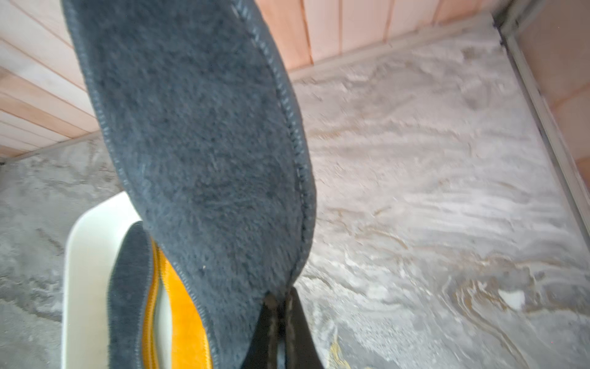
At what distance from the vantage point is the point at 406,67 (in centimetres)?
30.3

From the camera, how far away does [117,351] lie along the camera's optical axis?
283mm

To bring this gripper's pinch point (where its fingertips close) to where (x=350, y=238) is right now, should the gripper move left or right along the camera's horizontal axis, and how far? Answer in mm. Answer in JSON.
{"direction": "right", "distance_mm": 89}

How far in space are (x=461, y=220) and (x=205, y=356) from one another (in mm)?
348

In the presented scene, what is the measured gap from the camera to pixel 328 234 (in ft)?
0.930

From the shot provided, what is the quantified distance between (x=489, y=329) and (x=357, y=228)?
0.157 m

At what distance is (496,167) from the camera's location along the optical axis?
0.808 ft

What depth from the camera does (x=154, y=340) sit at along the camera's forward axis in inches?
12.59

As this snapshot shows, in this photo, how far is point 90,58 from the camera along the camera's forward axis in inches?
3.02

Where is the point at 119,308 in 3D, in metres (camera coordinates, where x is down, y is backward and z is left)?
(0.171, -0.299, 0.238)

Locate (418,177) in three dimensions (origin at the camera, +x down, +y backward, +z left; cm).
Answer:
(-0.5, -26.7, -17.7)

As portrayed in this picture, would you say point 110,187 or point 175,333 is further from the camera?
point 110,187

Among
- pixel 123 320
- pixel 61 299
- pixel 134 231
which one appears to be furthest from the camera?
pixel 61 299

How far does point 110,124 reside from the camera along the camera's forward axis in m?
0.084

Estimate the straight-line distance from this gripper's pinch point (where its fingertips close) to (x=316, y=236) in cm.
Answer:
19.8

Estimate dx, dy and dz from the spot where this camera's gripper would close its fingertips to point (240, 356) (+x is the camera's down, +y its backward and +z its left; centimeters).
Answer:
(2.7, -0.3, 2.1)

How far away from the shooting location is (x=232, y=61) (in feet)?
0.212

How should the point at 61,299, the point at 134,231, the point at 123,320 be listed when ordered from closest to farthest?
the point at 123,320, the point at 134,231, the point at 61,299

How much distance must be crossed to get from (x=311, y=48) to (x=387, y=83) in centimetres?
13.2

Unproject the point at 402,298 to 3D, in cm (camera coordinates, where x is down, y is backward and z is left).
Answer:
(12.9, -24.4, -14.2)

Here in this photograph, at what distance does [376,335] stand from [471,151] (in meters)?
0.241

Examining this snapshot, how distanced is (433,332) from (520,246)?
129mm

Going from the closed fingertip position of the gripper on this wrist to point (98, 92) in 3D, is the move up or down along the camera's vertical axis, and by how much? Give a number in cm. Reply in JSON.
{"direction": "up", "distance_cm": 8.3}

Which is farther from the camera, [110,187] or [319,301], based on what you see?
[110,187]

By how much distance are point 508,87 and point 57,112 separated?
0.790 meters

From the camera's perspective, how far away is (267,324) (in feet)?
0.232

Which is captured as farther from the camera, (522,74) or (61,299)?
(61,299)
